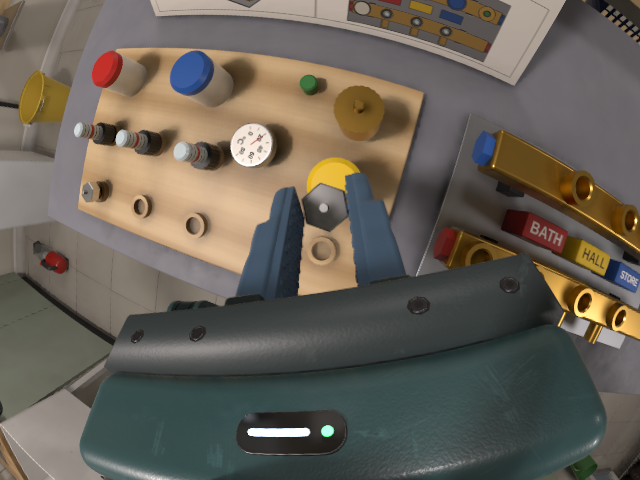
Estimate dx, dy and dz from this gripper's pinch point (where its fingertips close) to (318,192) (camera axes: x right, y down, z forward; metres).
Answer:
(-0.003, -0.002, -0.004)

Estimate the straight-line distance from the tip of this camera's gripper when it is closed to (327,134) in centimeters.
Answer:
13.6

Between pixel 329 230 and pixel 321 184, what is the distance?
23 millimetres

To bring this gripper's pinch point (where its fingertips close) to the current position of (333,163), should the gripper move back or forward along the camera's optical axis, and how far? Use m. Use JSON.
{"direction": "forward", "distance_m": 0.063}

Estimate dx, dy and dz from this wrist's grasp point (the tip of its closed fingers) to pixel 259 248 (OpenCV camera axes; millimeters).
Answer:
(-24, 24, -41)

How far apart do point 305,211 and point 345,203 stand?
0.066ft

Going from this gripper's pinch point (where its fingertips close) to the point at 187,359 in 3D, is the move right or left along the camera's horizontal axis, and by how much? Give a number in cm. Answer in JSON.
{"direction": "left", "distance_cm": 3.2}

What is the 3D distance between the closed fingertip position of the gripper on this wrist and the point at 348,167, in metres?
0.07

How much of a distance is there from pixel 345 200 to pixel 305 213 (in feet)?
0.07

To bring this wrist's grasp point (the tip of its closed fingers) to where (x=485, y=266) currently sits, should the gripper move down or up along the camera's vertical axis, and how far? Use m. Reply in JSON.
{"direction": "down", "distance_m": 0.027}

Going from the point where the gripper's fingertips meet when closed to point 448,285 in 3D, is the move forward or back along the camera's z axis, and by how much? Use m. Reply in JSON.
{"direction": "back", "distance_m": 0.091}

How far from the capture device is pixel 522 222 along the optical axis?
21.8 centimetres

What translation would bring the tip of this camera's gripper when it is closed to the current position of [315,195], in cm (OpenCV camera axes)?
(-0.4, 0.0, -0.4)

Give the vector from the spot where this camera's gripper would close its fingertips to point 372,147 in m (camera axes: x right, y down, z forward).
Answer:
(0.045, -0.062, 0.111)

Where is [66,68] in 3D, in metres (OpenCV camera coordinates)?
(-1.497, -1.013, 1.150)

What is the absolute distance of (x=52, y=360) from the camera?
0.91 metres

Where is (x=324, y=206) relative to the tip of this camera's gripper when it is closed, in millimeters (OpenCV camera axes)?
(0, 6, -10)

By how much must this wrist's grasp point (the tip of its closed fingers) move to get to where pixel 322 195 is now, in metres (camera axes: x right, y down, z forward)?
(-0.001, 0.000, -0.004)

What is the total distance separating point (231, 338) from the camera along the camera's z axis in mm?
63

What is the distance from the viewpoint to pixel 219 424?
46 millimetres
